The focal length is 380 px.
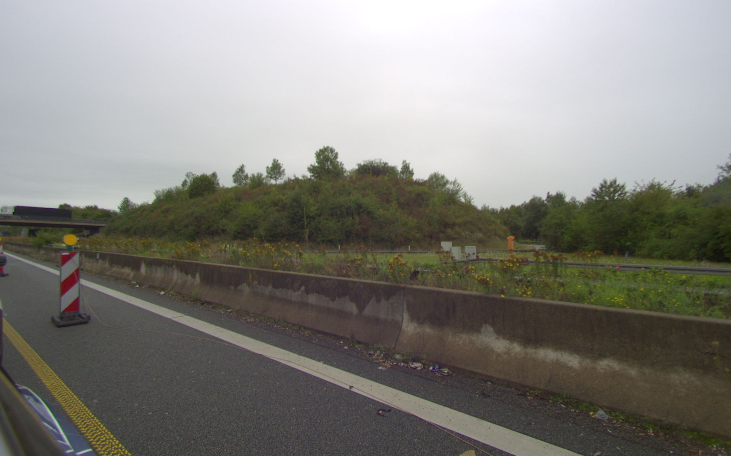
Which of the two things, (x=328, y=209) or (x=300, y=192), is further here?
(x=300, y=192)

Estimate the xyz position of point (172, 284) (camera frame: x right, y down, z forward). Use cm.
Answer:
(-488, 138, 965)

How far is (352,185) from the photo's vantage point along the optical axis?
71787 millimetres

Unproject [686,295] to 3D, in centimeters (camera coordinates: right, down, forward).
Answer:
(267, 55, 326)

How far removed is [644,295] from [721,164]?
3704cm

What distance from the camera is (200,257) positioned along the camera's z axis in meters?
10.1

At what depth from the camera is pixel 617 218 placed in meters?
36.3

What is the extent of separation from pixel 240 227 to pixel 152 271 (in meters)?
52.0

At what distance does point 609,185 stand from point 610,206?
2.40 metres

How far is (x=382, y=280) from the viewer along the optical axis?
6.41 m

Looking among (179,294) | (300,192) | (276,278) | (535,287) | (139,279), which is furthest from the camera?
(300,192)

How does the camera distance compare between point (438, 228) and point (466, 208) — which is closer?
point (438, 228)

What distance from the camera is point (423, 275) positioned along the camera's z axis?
5666 mm

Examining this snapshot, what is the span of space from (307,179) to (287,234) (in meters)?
16.2

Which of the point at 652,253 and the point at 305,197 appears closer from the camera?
the point at 652,253

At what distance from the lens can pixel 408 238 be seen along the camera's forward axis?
58636 mm

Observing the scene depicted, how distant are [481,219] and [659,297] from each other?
234 ft

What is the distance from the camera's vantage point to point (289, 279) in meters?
6.37

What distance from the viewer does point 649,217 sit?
34.6 metres

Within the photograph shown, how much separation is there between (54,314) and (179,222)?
75.1 metres

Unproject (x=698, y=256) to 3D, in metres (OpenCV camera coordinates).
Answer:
(23.27, 1.95, 27.41)

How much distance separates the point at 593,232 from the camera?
38.5m

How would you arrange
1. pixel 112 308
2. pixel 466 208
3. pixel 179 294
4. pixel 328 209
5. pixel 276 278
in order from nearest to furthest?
pixel 276 278 < pixel 112 308 < pixel 179 294 < pixel 328 209 < pixel 466 208
